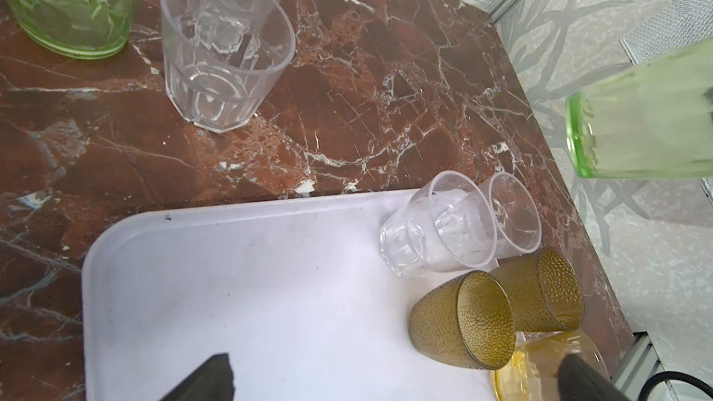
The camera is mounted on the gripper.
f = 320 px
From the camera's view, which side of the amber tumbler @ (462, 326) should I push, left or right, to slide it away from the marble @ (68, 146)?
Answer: left
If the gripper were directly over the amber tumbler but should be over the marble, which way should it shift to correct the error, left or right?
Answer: left
